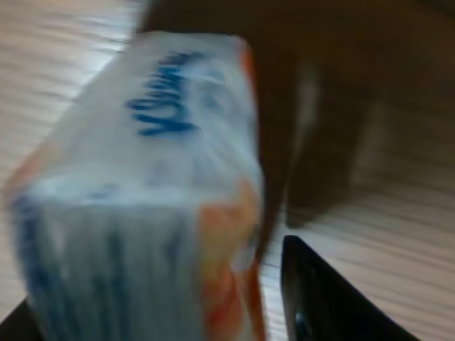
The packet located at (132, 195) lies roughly 37 millimeters from the fingertips.
